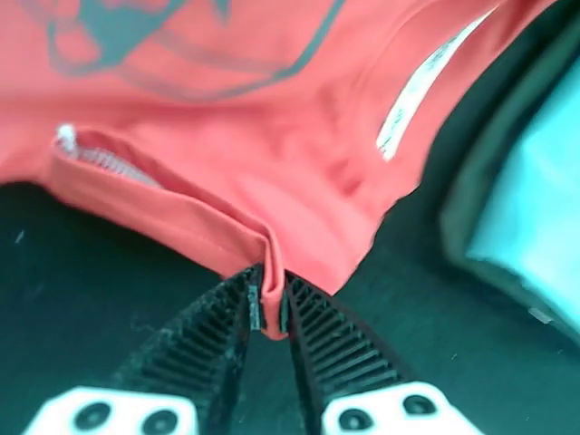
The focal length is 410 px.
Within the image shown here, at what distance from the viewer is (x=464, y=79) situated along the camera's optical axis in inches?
8.05

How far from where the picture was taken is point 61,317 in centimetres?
23.5

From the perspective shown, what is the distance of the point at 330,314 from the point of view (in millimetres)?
109

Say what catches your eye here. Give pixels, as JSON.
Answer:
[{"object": "red shirt", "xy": [227, 136]}]

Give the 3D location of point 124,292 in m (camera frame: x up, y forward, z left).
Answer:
(-0.046, 0.234, 0.091)

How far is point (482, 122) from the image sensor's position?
222 millimetres

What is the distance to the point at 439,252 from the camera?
238 millimetres

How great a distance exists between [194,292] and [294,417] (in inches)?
4.08

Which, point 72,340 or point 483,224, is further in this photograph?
point 72,340

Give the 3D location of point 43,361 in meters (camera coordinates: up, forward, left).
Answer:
(-0.087, 0.241, 0.141)

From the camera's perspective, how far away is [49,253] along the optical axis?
0.227m

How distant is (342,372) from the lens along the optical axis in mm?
88

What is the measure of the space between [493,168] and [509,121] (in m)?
0.027

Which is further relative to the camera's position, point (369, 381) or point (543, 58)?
point (543, 58)

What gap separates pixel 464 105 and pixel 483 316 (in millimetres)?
126

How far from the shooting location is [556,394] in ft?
0.866

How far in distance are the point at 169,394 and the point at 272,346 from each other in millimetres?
171

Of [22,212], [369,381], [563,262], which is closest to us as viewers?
[369,381]
